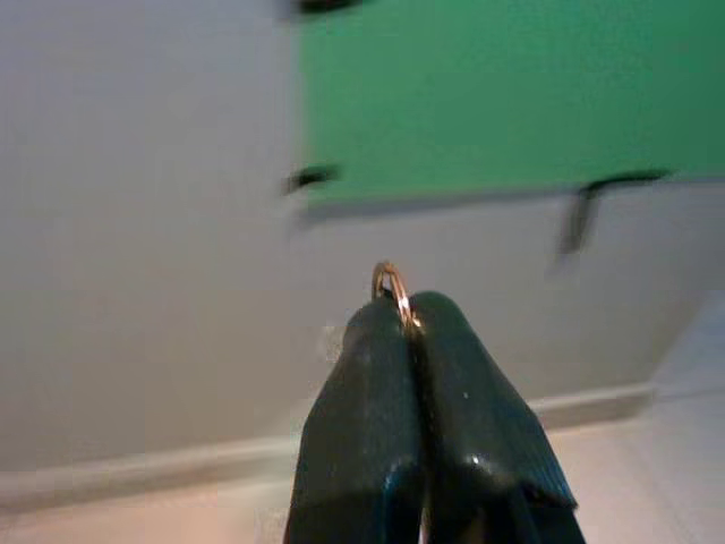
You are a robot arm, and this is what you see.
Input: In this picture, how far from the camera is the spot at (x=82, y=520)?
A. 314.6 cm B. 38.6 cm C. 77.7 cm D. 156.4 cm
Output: C
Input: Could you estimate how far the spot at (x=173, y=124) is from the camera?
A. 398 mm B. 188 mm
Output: A
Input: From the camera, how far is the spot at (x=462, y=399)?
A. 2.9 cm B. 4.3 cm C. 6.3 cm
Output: C
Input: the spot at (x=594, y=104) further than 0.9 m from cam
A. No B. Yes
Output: A
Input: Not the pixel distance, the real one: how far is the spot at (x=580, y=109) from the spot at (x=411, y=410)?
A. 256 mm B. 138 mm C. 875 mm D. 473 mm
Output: D
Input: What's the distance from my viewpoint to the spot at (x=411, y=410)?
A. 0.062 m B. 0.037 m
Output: A
